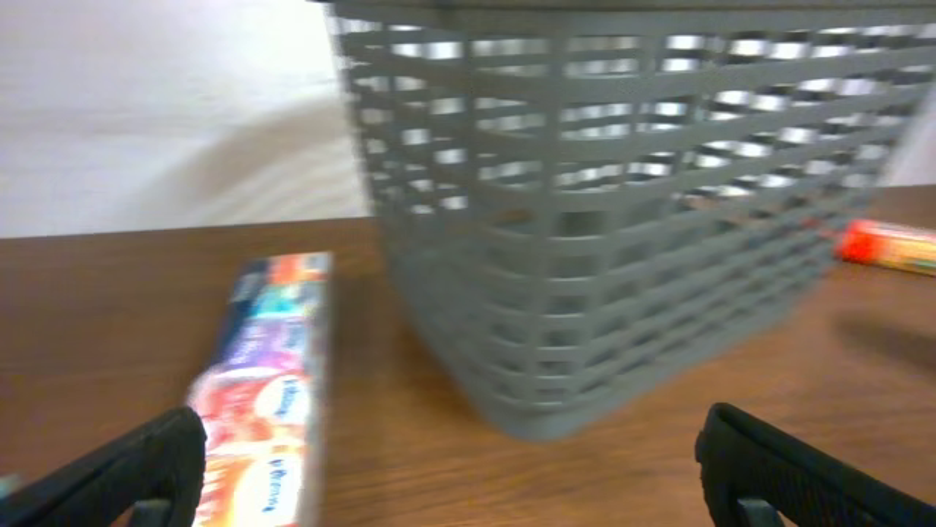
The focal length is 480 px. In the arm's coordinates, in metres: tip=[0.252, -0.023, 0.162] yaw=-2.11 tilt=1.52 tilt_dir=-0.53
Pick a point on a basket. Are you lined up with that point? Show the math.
Basket: pixel (625, 158)
Spot straight below the gripper: below the image
Error right in the image ≈ 0.064 m
Error up in the image ≈ 0.125 m
Image right, in the arm's axes = (cos(yaw), sin(yaw)) = (cos(-2.11), sin(-2.11)) = (-0.513, -0.858)
Image up, in the arm's axes = (-sin(yaw), cos(yaw)) = (0.858, -0.513)
Move = error right × image right + error up × image up = 0.064 × (-0.513, -0.858) + 0.125 × (0.858, -0.513) = (0.074, -0.119) m
New position = tip + move = (0.252, -0.023) + (0.074, -0.119) = (0.326, -0.142) m
Length of the move = √(0.074² + (-0.119)²) = 0.140 m
Lined up (within 0.02 m)? 0.140 ≥ 0.02, so no
